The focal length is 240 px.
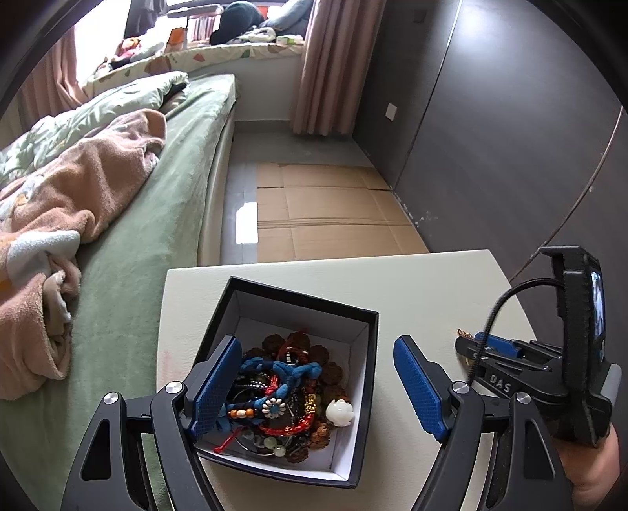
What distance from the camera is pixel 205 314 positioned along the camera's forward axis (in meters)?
0.19

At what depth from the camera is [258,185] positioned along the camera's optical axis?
3.397 ft

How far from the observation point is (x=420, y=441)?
0.498 ft

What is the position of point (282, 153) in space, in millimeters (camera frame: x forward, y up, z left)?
(1242, 678, 192)

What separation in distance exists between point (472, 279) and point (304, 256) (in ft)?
2.00

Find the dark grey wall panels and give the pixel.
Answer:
(510, 117)

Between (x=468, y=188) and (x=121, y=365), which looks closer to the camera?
(x=121, y=365)

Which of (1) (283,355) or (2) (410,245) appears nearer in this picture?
(1) (283,355)

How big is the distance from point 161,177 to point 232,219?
1.900 feet

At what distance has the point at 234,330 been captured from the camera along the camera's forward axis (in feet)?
0.60

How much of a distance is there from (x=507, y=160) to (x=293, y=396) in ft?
2.60

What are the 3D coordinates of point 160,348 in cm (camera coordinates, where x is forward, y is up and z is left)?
(16.5, -6.2, 13.0)

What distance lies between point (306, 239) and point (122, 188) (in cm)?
67.0

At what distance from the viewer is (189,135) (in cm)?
40.9

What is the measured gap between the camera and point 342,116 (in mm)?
1313

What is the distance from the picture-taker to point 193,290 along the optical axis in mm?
203

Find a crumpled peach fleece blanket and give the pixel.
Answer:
[66, 212]

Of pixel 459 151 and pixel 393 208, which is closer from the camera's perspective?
pixel 459 151

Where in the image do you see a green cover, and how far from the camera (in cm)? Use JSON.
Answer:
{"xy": [156, 188], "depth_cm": 29.0}

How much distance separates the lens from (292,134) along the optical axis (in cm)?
141.6
